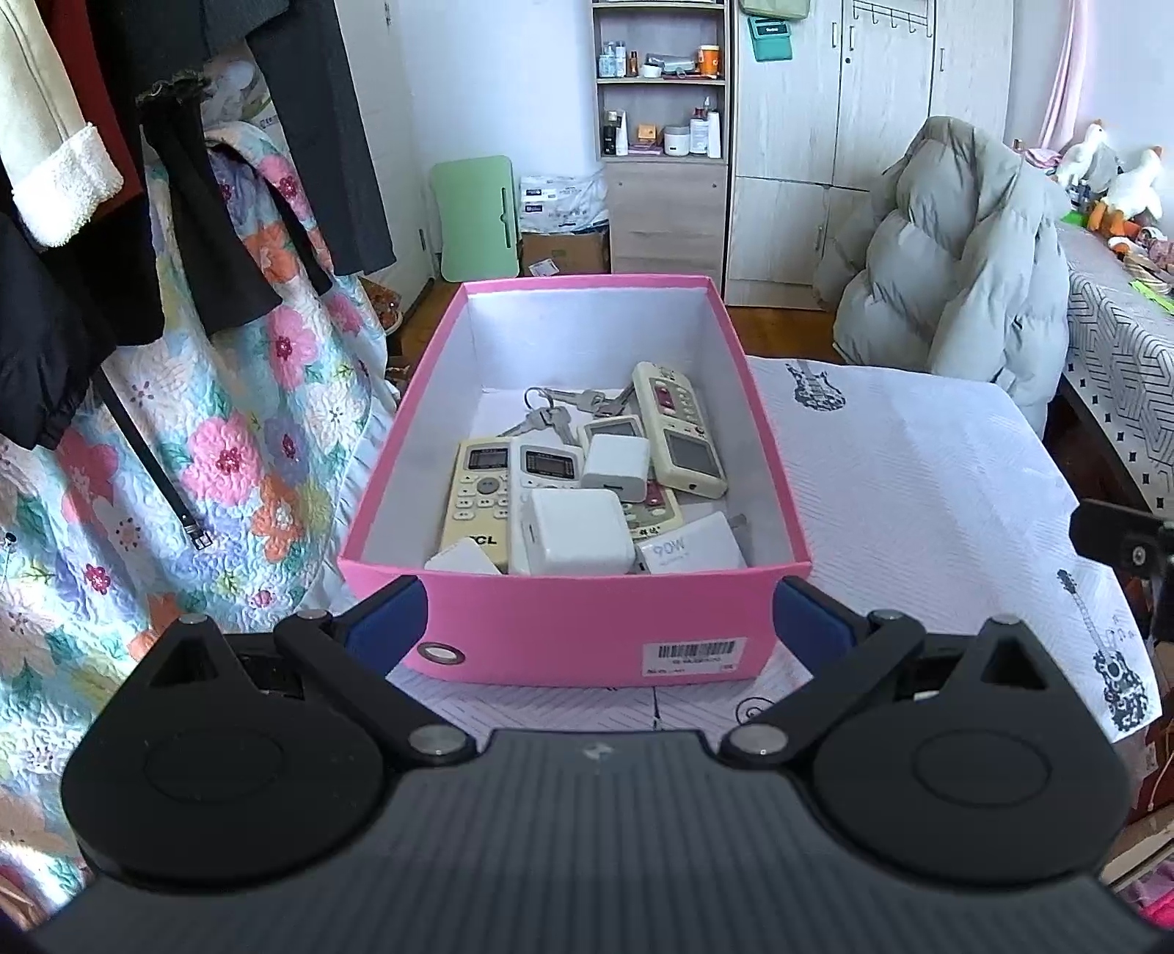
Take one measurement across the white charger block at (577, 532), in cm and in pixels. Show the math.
True size ≈ 6.0 cm
Opposite edges: (523, 532), (629, 532)
Size in the image = 629 - 523 = 106 px
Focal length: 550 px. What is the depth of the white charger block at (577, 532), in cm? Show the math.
Distance from the camera = focal length × true size / size in the image = 550 × 6.0 / 106 = 31.1 cm
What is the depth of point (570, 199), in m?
2.044
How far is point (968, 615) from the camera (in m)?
0.289
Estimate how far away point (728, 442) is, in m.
0.365
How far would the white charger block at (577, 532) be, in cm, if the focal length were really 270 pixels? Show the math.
Distance from the camera = focal length × true size / size in the image = 270 × 6.0 / 106 = 15.3 cm
